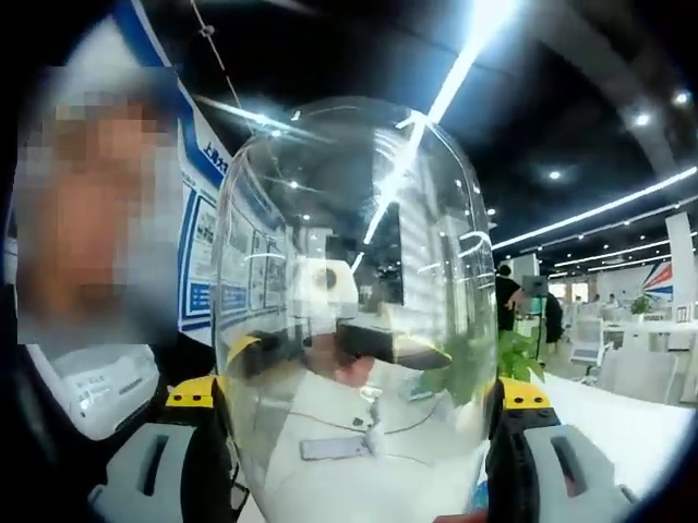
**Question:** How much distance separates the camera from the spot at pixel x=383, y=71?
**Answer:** 4.6 feet.

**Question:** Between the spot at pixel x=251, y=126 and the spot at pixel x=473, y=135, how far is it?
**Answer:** 8.0 feet.

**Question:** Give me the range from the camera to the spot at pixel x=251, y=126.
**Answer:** 6.5 feet.

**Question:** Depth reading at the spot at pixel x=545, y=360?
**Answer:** 8.6 feet.

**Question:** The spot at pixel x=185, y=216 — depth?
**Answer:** 4.8 feet.

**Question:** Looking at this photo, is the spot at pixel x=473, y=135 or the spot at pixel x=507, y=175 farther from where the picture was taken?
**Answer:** The spot at pixel x=507, y=175.

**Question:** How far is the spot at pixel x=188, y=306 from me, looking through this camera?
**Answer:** 5.1 feet.

